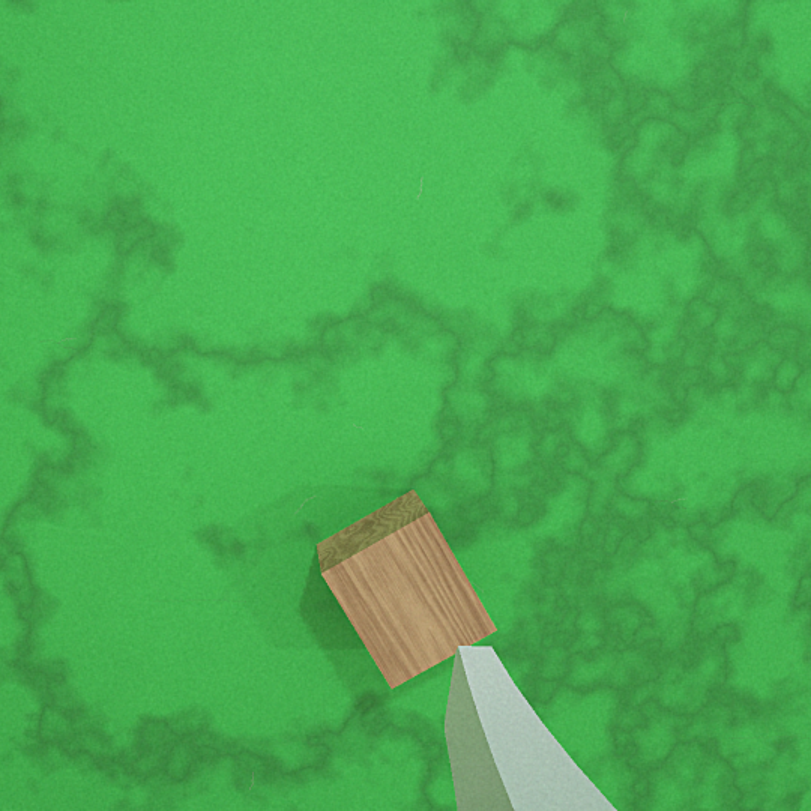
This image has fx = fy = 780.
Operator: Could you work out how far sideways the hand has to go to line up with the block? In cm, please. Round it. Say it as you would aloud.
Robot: Right: four centimetres
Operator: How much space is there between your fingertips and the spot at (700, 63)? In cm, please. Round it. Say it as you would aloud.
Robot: Twenty-one centimetres
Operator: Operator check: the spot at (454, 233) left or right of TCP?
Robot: Right
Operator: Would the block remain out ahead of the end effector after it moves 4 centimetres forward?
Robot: Yep
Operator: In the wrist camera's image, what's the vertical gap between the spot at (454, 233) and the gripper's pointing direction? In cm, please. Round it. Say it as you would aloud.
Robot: Up: three centimetres
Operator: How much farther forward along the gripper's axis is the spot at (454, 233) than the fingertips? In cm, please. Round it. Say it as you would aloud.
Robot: Fourteen centimetres
